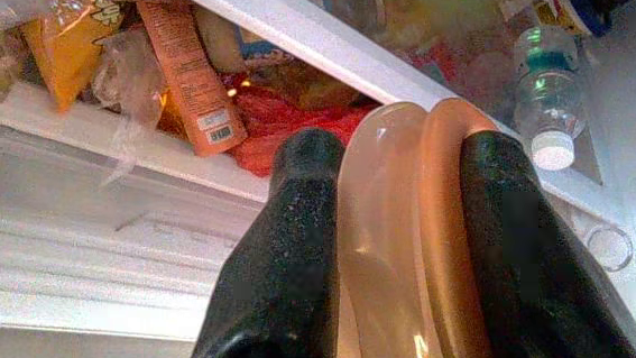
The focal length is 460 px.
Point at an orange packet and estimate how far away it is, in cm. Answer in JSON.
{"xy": [190, 77], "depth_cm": 36.6}
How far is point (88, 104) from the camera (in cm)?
35.7
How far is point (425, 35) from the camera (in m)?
0.435
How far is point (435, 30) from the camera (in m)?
0.438
